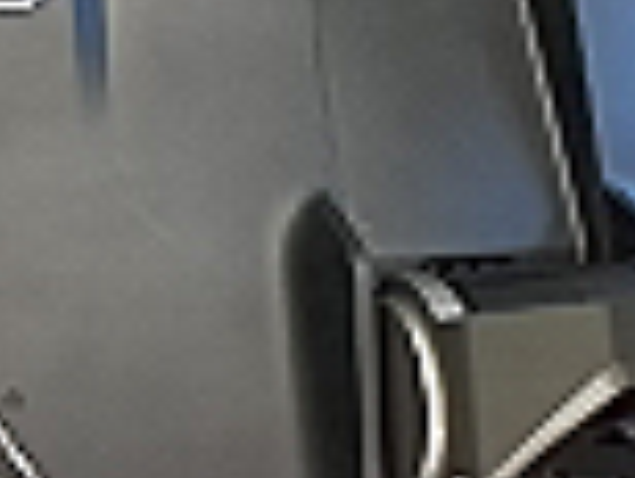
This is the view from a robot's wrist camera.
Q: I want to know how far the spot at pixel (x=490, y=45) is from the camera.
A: 54.8 centimeters
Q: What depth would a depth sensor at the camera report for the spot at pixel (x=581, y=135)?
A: 52.5 centimeters
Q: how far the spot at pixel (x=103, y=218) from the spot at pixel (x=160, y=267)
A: 4.0 centimeters
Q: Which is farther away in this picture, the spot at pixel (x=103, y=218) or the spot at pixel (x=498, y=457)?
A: the spot at pixel (x=103, y=218)
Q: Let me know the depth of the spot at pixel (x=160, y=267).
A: 39.9 centimeters
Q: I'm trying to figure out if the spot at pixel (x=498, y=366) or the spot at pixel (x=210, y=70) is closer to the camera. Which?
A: the spot at pixel (x=498, y=366)
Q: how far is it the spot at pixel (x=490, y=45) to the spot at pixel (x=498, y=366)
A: 30.2 centimeters
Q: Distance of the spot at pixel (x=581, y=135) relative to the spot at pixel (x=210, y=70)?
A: 26.3 centimeters
